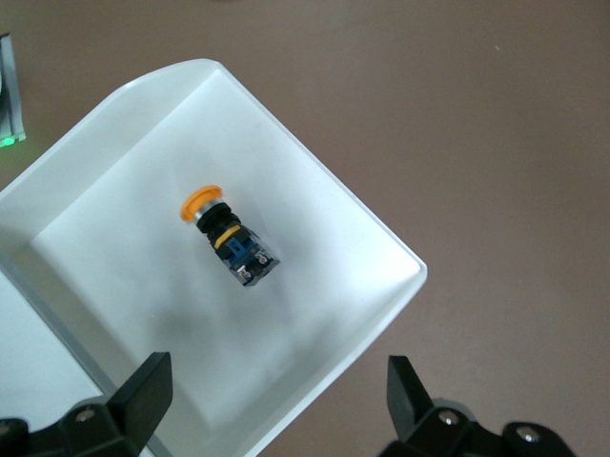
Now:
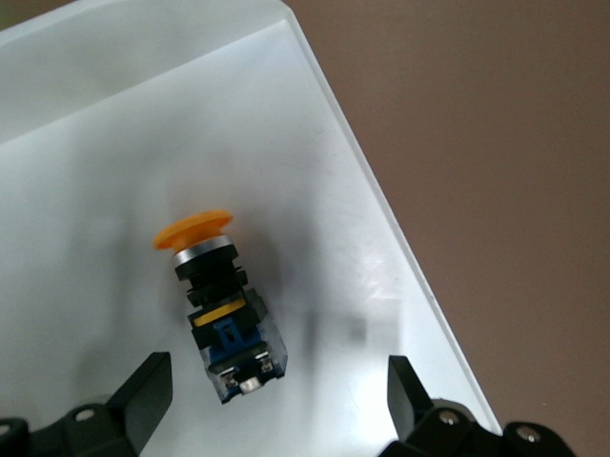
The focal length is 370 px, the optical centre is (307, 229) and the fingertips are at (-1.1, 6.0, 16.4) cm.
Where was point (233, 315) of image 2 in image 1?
[235, 235]
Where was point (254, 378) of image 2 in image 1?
[258, 267]
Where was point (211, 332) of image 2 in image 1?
[225, 249]
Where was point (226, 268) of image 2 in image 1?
[223, 214]
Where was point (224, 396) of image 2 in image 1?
[244, 282]
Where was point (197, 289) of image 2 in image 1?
[211, 230]
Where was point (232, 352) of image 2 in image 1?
[240, 256]
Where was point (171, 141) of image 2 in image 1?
[172, 161]
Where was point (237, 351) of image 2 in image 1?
[243, 254]
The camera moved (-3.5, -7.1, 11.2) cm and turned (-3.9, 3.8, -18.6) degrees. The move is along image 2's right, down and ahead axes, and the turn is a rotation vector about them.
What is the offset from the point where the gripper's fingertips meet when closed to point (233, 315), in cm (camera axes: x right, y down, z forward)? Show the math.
Same point in image 1: (235, 235)
Lens distortion: small
Corrected for the turn = (235, 235) rotated by (3.9, -3.8, 18.6) degrees = (215, 182)
Disparity in y = 182 - 315 = -133 px
Pixels from centre = 182 - 229 = -47 px
Depth = (focal length * move down - pixels from centre * move ahead) / disparity = (370 * (-7.1) - (-47) * 11.2) / (-133) = (-2627 - (-526.4)) / (-133) = -2100.6 / (-133) = 15.8 cm
Right of the camera = (x - centre x) * depth / focal length = (233 - 307) * 15.8 / 370 = -3.2 cm
Down from the camera = (y - centre y) * depth / focal length = (315 - 229) * 15.8 / 370 = 3.7 cm
From the fingertips = (right, down, depth) - fingertips = (-3.2, 3.7, 15.8) - (-1.1, 6.0, 16.4) = (-2.1, -2.3, -0.6) cm
Between the fingers? no
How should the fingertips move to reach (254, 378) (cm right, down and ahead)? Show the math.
Same point in image 1: (258, 267)
Lens distortion: small
Corrected for the turn = (258, 267) rotated by (3.9, -3.8, 18.6) degrees = (228, 221)
Disparity in y = 221 - 378 = -157 px
Pixels from centre = 221 - 229 = -8 px
Depth = (focal length * move down - pixels from centre * move ahead) / disparity = (370 * (-7.1) - (-8) * 11.2) / (-157) = (-2627 - (-89.6)) / (-157) = -2537.4 / (-157) = 16.2 cm
Right of the camera = (x - centre x) * depth / focal length = (254 - 307) * 16.2 / 370 = -2.3 cm
Down from the camera = (y - centre y) * depth / focal length = (378 - 229) * 16.2 / 370 = 6.5 cm
From the fingertips = (right, down, depth) - fingertips = (-2.3, 6.5, 16.2) - (-1.1, 6.0, 16.4) = (-1.2, 0.5, -0.2) cm
Between the fingers? yes
